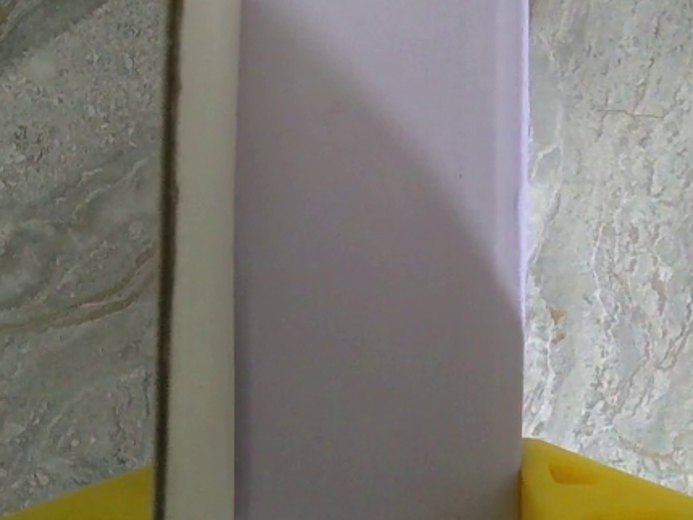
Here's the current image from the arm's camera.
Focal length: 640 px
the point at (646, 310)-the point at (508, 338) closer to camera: The point at (508, 338)
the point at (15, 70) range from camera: 241 mm
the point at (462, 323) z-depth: 77 mm
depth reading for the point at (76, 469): 234 mm
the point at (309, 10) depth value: 77 mm
